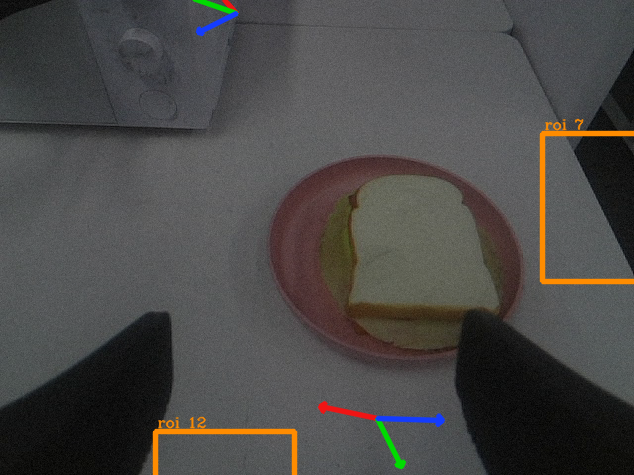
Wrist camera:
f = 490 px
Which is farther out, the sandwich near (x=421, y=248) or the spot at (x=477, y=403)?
the sandwich near (x=421, y=248)
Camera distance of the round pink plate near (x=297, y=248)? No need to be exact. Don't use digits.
forty-three centimetres
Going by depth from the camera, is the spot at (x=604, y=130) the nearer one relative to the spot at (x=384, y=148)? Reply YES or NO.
NO
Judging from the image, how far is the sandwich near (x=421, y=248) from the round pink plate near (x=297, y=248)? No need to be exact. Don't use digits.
eleven centimetres
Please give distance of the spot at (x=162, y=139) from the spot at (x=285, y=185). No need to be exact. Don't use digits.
fifteen centimetres
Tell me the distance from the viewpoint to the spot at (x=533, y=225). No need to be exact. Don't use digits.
forty-six centimetres
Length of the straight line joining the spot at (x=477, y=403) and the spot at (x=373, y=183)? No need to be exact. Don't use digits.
thirty-two centimetres
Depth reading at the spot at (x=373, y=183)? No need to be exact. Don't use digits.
forty-two centimetres
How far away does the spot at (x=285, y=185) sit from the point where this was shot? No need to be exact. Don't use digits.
forty-nine centimetres
